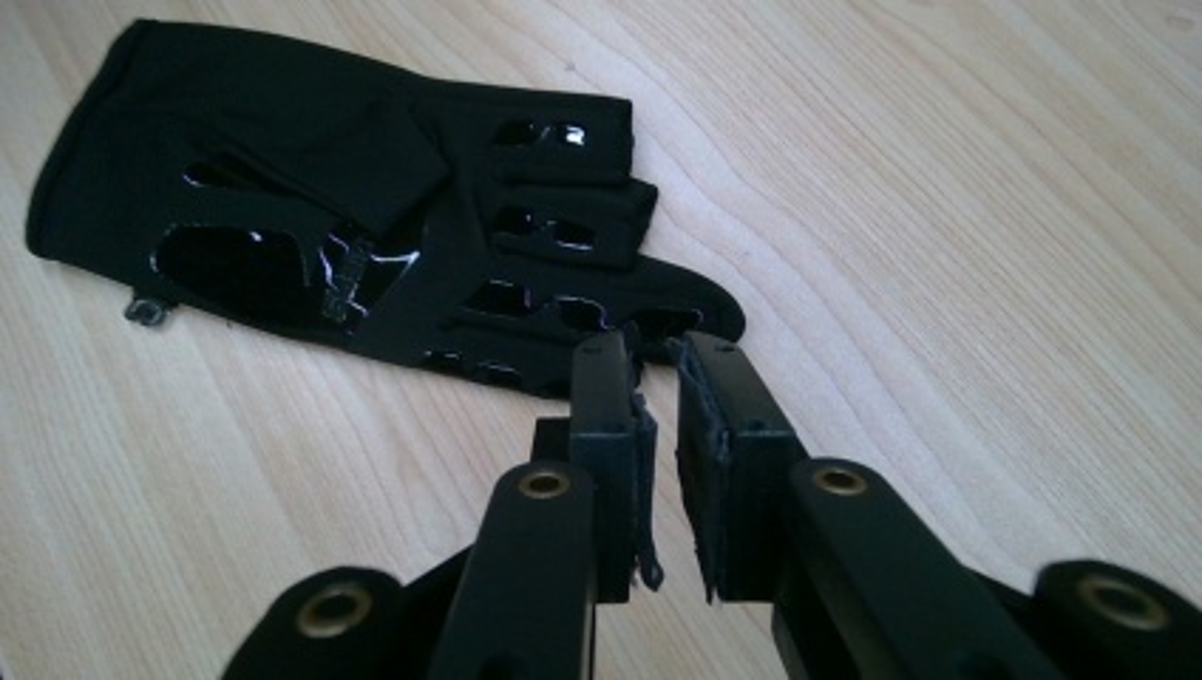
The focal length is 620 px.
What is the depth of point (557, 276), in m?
0.186
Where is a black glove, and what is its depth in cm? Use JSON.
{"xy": [398, 216], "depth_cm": 19.1}
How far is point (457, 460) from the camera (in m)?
0.179
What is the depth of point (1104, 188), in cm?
20.0
